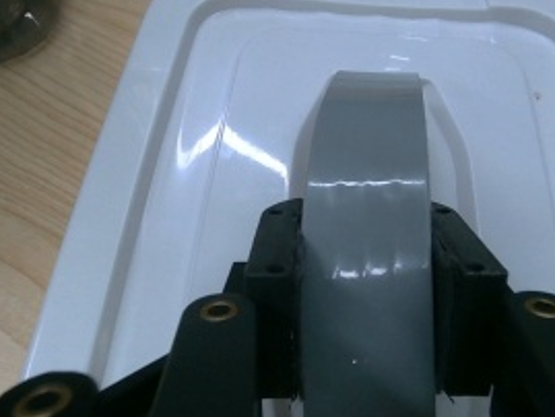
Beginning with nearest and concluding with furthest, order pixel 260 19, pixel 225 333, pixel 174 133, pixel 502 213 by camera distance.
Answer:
pixel 225 333 < pixel 502 213 < pixel 174 133 < pixel 260 19

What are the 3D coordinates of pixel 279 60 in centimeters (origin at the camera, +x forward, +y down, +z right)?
(16.4, -5.4, 0.1)

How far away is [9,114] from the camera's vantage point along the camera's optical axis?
0.526ft

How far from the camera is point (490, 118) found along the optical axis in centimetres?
14.7

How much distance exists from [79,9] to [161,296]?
0.406 ft

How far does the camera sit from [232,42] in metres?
0.169

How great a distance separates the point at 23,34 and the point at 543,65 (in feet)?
0.628

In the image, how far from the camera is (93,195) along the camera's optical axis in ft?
0.473

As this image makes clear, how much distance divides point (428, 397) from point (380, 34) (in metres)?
0.136

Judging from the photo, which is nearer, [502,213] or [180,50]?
[502,213]

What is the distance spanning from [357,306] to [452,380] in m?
0.020

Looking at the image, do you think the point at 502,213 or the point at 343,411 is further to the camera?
the point at 502,213

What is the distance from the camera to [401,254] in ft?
0.255

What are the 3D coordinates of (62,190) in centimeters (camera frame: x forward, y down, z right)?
(14.6, -0.6, -6.6)

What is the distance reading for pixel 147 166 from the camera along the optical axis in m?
0.147

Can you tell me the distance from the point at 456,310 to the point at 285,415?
1.65 inches

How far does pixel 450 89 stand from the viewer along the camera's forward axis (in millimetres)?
154

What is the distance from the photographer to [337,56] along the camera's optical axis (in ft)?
0.535

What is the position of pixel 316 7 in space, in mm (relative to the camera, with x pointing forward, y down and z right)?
(173, -79, 16)

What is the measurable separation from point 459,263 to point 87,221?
11.0cm

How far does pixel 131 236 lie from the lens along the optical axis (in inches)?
5.43

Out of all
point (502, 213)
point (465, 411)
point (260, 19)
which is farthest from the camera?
point (260, 19)
